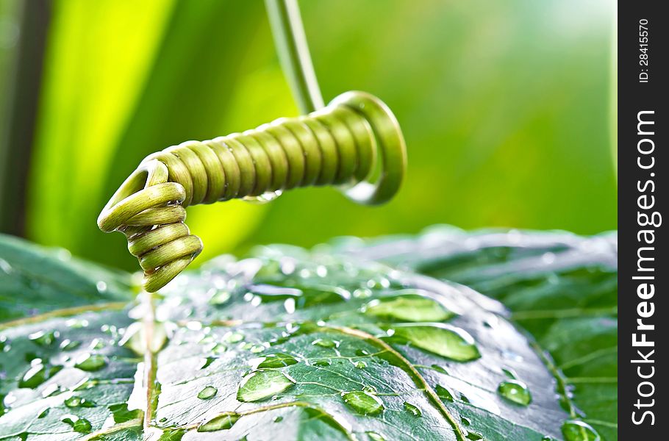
**Question:** How long does the spiral tendril coil measure from end to end?
**Answer:** 0.030 metres

**Question:** I'm about to grab the spiral tendril coil. How wide is it?
**Answer:** 0.006 metres

**Question:** Give the depth of the spiral tendril coil relative to the camera.
**Answer:** 0.099 metres

